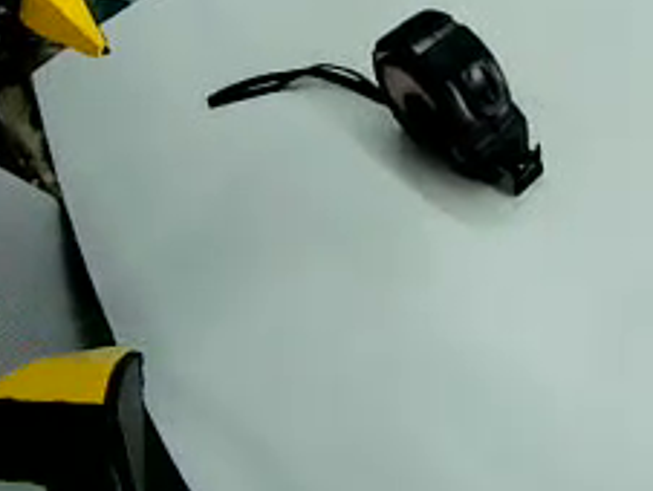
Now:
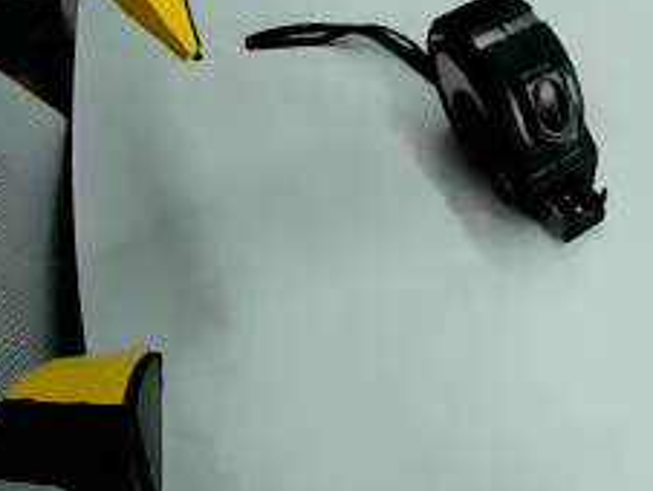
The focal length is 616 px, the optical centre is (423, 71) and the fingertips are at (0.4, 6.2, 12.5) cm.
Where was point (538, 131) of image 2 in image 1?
[477, 107]
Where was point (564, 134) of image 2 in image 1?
[498, 107]
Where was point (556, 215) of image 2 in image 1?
[505, 175]
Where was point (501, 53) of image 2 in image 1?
[436, 54]
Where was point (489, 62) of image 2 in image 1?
[428, 63]
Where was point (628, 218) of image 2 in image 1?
[565, 178]
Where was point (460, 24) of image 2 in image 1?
[399, 40]
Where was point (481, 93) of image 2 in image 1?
[426, 89]
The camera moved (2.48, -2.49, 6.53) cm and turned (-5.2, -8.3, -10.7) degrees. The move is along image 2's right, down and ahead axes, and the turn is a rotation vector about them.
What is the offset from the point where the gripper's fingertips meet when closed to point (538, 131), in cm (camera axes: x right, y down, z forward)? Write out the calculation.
Match in image 1: (477, 107)
Lens distortion: small
With the camera's turn undone = (477, 107) rotated by (5.2, 8.3, 10.7) degrees = (565, 70)
Disparity in y = 70 - 131 = -61 px
Pixels from centre = 70 - 71 = -1 px
Depth = (focal length * move down - pixels from centre * move ahead) / disparity = (616 * (-2.49) - (-1) * 6.53) / (-61) = (-1533.84 - (-6.53)) / (-61) = -1527.31 / (-61) = 25.0 cm
Right of the camera = (x - centre x) * depth / focal length = (538 - 423) * 25.0 / 616 = 4.7 cm
Down from the camera = (y - centre y) * depth / focal length = (131 - 71) * 25.0 / 616 = 2.4 cm
Offset = (right, down, depth) - fingertips = (4.7, 2.4, 25.0) - (0.4, 6.2, 12.5) = (4.3, -3.8, 12.5) cm
Would closing now pinch that exact spot? no
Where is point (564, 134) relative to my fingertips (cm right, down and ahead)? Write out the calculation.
Match in image 1: (498, 107)
Lens distortion: small
With the camera's turn undone = (498, 107) rotated by (5.2, 8.3, 10.7) degrees = (587, 74)
Disparity in y = 74 - 134 = -60 px
Pixels from centre = 74 - 71 = 3 px
Depth = (focal length * move down - pixels from centre * move ahead) / disparity = (616 * (-2.49) - 3 * 6.53) / (-60) = (-1533.84 - 19.59) / (-60) = -1553.43 / (-60) = 25.9 cm
Right of the camera = (x - centre x) * depth / focal length = (564 - 423) * 25.9 / 616 = 5.9 cm
Down from the camera = (y - centre y) * depth / focal length = (134 - 71) * 25.9 / 616 = 2.6 cm
Offset = (right, down, depth) - fingertips = (5.9, 2.6, 25.9) - (0.4, 6.2, 12.5) = (5.5, -3.6, 13.4) cm
Would closing now pinch that exact spot? no
